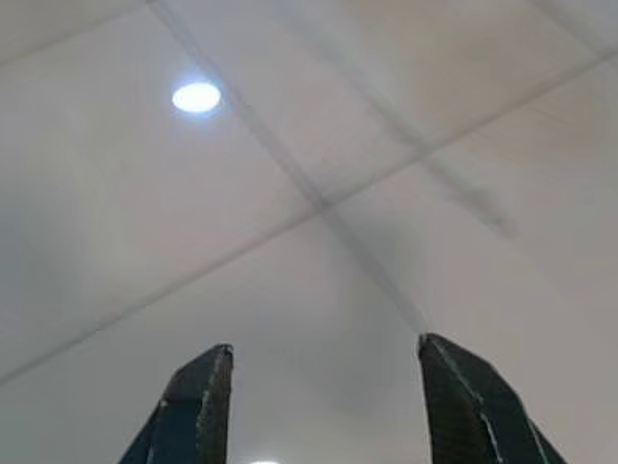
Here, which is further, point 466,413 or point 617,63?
point 617,63

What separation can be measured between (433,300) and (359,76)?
1.331 feet

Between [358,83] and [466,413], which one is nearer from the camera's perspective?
[466,413]

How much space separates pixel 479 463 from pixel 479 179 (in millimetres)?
878

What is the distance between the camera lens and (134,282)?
2.745 ft

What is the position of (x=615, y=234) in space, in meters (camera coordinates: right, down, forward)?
(0.406, 0.004, 0.872)

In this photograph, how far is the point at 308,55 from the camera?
1067 mm

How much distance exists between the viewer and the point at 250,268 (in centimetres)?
84.6

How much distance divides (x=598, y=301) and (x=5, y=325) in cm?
75.6

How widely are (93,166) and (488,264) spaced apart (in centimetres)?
57.3

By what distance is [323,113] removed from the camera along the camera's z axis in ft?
3.265

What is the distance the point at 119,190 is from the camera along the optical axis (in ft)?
2.996

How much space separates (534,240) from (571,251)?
0.161 feet

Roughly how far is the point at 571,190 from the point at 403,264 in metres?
0.265

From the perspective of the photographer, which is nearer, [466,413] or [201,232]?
[466,413]

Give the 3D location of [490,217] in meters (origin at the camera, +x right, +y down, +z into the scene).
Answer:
(0.245, -0.019, 0.890)

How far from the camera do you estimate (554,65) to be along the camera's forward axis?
3.446 feet

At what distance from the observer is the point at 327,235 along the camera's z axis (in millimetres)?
874

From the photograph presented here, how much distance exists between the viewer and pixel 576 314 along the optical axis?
0.810 m

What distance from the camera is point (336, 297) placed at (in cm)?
82.4

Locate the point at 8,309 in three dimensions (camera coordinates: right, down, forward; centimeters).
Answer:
(-39.3, 10.1, 81.7)
